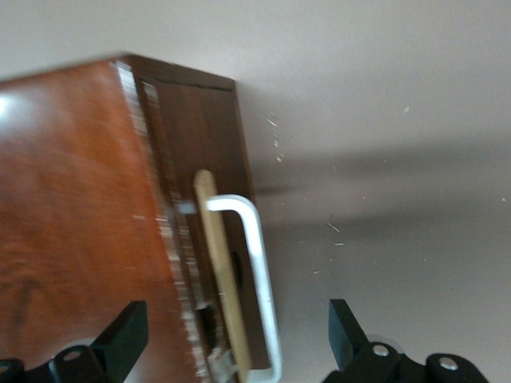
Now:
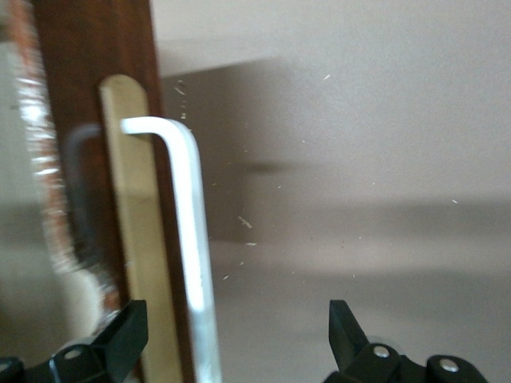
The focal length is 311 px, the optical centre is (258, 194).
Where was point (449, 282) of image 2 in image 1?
[498, 257]
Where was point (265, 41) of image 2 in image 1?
[353, 79]
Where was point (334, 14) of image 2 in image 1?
[413, 58]
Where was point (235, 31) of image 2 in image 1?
[325, 70]
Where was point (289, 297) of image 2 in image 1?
[371, 280]
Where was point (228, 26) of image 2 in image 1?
[319, 66]
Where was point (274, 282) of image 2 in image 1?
[358, 271]
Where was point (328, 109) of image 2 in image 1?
[407, 134]
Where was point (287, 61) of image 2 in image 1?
[373, 95]
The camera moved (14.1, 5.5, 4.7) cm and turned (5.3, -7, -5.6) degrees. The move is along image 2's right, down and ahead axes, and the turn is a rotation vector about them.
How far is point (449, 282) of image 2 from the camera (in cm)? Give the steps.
Match in image 1: (498, 257)
Lens distortion: small
With the camera's turn undone = (498, 257) rotated by (-5.3, 7, 5.6) degrees = (564, 325)
Disparity in x = 564 - 449 = 115 px
Pixels from centre = 564 - 258 = 306 px
Depth = (focal length × move right - pixels from centre × move ahead) / disparity = (311 × 14.1 - 306 × 4.7) / 115 = (4385.1 - 1438.2) / 115 = 2946.9 / 115 = 25.6 cm
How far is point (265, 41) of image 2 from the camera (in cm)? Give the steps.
Match in image 1: (353, 79)
Lens distortion: small
With the camera's turn undone = (353, 79) rotated by (-5.3, 7, 5.6) degrees = (403, 118)
Disparity in x = 403 - 265 = 138 px
Pixels from centre = 403 - 258 = 145 px
Depth = (focal length × move right - pixels from centre × move ahead) / disparity = (311 × 14.1 - 145 × 4.7) / 138 = (4385.1 - 681.5) / 138 = 3703.6 / 138 = 26.8 cm
